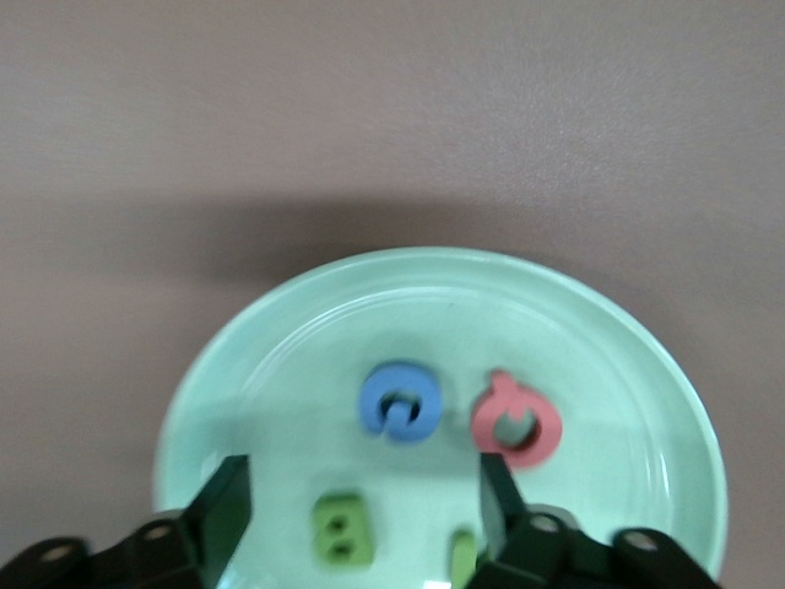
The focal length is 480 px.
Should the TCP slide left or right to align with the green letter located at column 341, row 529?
From what I can see, left.
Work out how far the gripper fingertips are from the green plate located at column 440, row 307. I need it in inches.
That's about 2.5 inches.
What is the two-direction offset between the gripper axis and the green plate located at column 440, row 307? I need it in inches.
You'd move 1.1 inches to the right and 2.2 inches up.
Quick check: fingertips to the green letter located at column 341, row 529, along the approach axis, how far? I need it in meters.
Around 0.021 meters to go.
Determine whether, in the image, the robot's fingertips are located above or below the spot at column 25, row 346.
In the image, the robot's fingertips are below the spot at column 25, row 346.
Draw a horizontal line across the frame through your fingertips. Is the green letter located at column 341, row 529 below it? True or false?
True.
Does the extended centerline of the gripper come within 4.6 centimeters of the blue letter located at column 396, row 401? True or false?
true
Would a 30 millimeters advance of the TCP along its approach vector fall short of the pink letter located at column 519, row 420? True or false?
false
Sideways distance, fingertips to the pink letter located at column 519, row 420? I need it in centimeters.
Just about 5.7 centimeters to the right.
